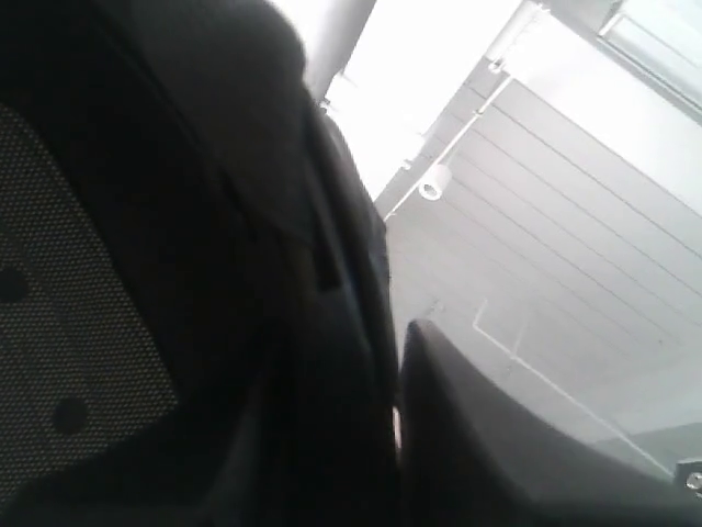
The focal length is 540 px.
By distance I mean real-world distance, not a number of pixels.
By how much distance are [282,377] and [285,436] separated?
0.045 ft

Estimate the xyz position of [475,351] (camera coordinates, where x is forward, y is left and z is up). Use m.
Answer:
(5.525, -1.283, -1.150)

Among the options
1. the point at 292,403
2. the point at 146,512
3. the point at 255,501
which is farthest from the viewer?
the point at 292,403

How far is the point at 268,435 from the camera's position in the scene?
0.276 ft

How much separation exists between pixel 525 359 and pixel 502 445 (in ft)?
18.177

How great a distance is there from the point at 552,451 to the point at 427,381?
28mm

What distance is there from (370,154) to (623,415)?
3.547 m

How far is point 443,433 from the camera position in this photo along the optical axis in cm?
8.0

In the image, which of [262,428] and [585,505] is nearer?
[585,505]

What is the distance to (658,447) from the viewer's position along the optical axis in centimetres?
446.6

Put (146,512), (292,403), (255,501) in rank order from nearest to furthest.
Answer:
(146,512) < (255,501) < (292,403)

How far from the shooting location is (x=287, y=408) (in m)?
0.102

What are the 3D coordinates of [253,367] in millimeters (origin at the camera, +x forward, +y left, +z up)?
(91, 16, -22)

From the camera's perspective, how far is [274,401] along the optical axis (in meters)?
0.090

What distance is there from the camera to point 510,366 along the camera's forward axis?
5.330m

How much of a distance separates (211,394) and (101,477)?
25 millimetres

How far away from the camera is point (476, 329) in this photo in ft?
17.645

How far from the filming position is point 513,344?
523.7cm

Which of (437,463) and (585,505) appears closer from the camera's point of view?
(585,505)

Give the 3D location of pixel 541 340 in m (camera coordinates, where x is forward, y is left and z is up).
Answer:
(5.073, -1.790, -0.950)

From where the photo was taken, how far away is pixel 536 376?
5.185 m

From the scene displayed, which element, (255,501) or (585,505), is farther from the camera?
(255,501)
